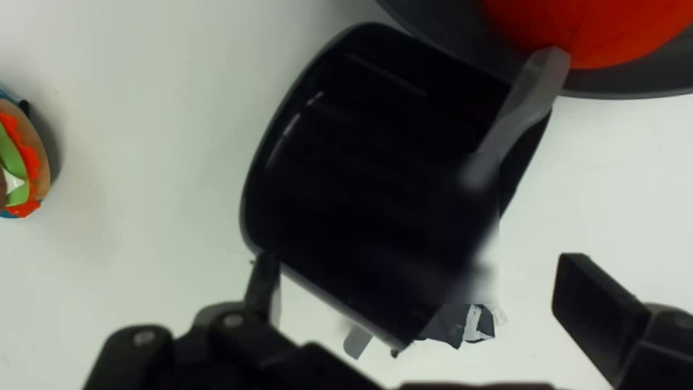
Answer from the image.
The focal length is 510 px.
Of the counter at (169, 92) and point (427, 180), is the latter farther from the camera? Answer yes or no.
No

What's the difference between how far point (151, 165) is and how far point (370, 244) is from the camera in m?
0.148 m

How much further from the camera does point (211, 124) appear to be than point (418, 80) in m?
0.119 m

